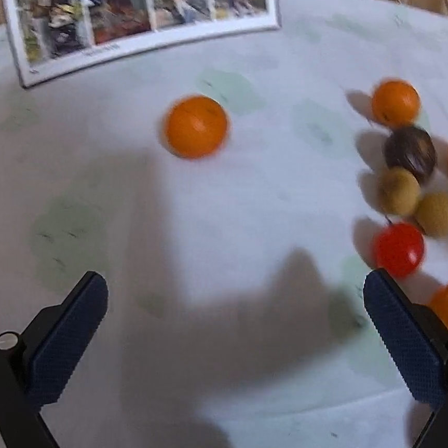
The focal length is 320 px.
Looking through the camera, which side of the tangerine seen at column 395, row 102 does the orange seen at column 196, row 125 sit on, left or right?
Left
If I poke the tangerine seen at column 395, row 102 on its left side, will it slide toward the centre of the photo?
No
